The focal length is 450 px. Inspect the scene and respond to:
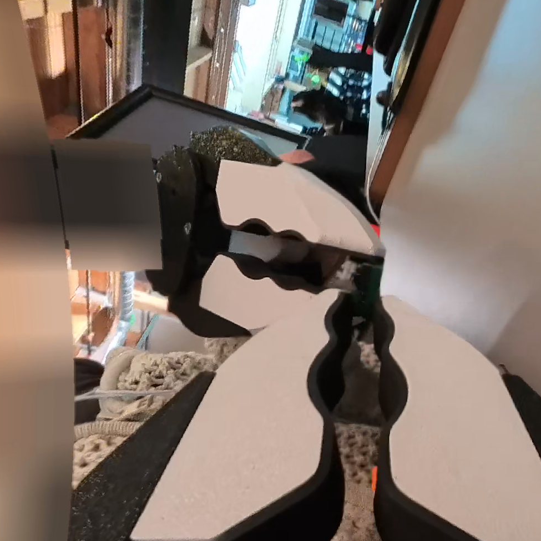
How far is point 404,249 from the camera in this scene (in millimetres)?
345

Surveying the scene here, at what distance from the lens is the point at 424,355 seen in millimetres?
92

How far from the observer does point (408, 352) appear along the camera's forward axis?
9.4 centimetres

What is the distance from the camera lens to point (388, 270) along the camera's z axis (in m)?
0.38

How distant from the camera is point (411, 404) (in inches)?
3.12

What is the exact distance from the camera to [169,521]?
0.07 m
